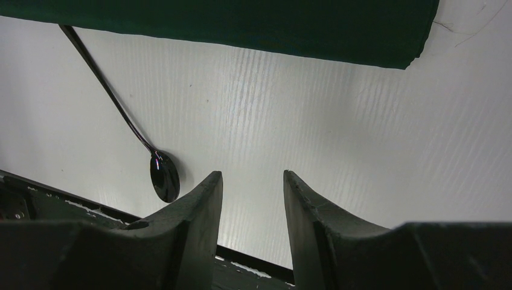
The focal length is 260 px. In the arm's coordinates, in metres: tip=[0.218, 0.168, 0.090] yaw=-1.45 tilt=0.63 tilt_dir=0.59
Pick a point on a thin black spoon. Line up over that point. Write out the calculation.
Thin black spoon: pixel (162, 167)
Going straight down, the gripper lands at: (283, 134)
Offset right in the image ~ -0.120 m
Offset up in the image ~ -0.043 m
Image right, in the arm's axes = (cos(yaw), sin(yaw)) = (cos(-1.45), sin(-1.45)) = (0.121, -0.993)
Image up, in the arm's axes = (-sin(yaw), cos(yaw)) = (0.993, 0.121)
Move = offset right * image right + offset up * image up = -0.120 * (0.121, -0.993) + (-0.043) * (0.993, 0.121) = (-0.057, 0.114) m
New position = tip + move = (0.218, 0.168) + (-0.057, 0.114) = (0.161, 0.282) m
Distance to move = sqrt((-0.057)**2 + 0.114**2) = 0.127 m
Lined up already (within 0.02 m)? 0.127 >= 0.02, so no
